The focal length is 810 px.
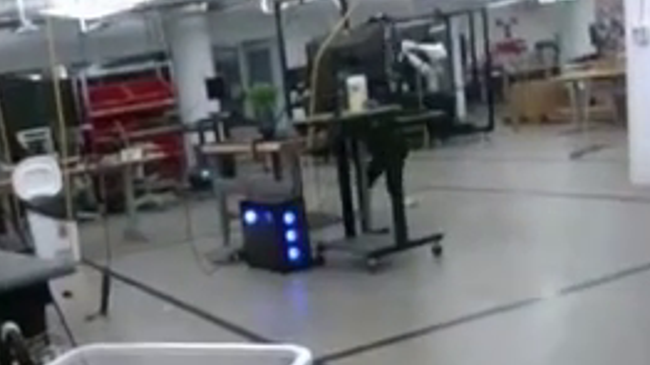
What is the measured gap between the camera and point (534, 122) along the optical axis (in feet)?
23.153

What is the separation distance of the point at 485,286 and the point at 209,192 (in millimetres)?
2452

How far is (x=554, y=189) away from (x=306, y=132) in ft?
7.297

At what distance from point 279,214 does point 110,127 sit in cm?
150.4

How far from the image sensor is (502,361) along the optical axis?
3534 millimetres

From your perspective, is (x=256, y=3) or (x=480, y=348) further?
(x=256, y=3)

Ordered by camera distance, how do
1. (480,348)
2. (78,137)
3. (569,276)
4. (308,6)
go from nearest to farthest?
(480,348)
(569,276)
(78,137)
(308,6)

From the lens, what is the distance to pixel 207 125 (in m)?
6.268

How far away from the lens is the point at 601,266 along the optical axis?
4.818 meters

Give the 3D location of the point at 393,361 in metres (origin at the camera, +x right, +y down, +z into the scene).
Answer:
(0.289, 0.785, 3.625)

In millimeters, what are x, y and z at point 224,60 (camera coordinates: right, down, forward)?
(-788, -932, 6325)

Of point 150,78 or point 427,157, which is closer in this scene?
point 150,78

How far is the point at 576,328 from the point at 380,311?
953mm

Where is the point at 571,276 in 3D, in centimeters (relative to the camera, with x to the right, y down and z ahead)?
(129.1, 52.3, 470.1)

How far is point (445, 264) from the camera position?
520.9 cm

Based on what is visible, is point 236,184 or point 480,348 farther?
point 236,184

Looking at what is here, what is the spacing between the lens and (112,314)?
4.694 meters

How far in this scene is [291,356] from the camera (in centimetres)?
72.5

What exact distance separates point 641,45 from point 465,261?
203.1 cm

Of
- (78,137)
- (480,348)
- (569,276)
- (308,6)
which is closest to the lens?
(480,348)

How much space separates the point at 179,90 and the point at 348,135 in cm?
159.3

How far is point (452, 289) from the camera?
4.698 m

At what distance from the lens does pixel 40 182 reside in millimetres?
5086
